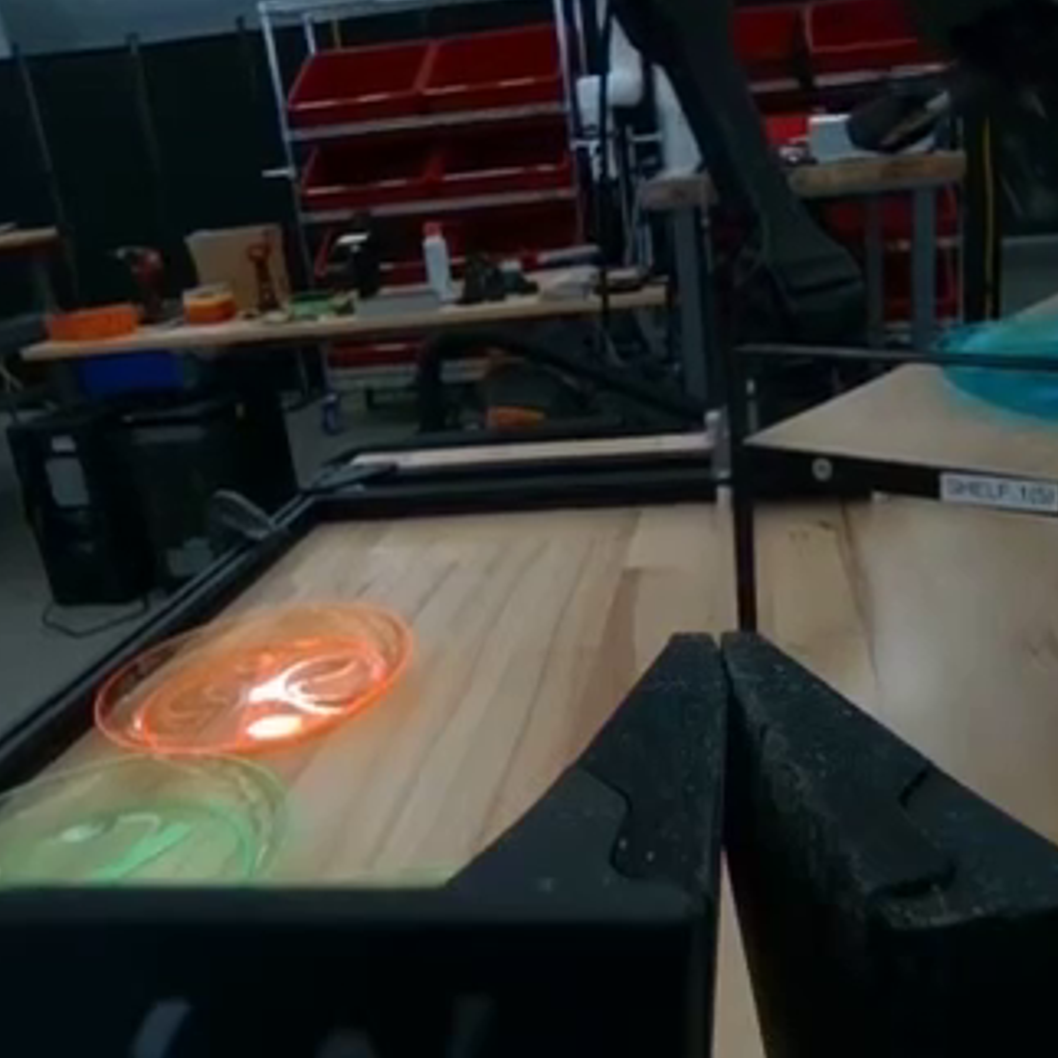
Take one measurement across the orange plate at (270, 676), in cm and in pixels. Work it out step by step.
Physical size ≈ 16.0 cm
Edge pixels: (97, 720), (411, 641)
Apparent size = √((411 - 97)² + (720 - 641)²) = 324 px
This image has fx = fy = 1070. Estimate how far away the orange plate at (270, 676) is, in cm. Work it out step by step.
Distance = focal length × physical size / apparent size = 1070 × 16.0 / 324 = 52.8 cm
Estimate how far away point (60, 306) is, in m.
3.795
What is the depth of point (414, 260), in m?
3.505
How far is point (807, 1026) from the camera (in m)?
0.073
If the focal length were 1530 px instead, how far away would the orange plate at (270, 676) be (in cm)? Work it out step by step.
Distance = focal length × physical size / apparent size = 1530 × 16.0 / 324 = 75.6 cm
